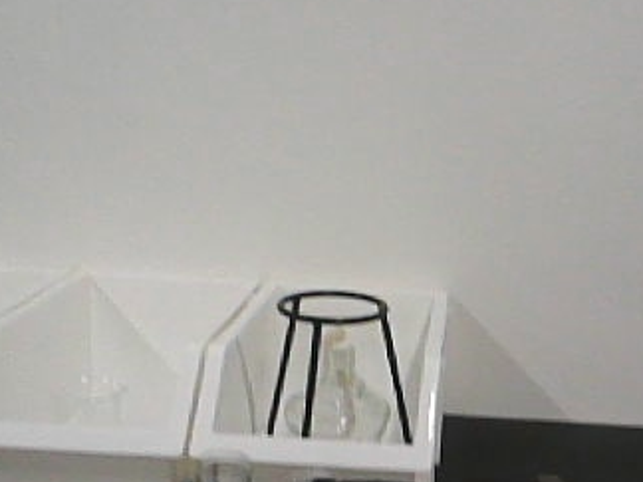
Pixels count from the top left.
the surface at (18, 455) camera distance	65.8 cm
nearer the camera, the surface at (14, 16) or the surface at (58, 481)	the surface at (58, 481)
the surface at (576, 451) depth value	76.8 cm
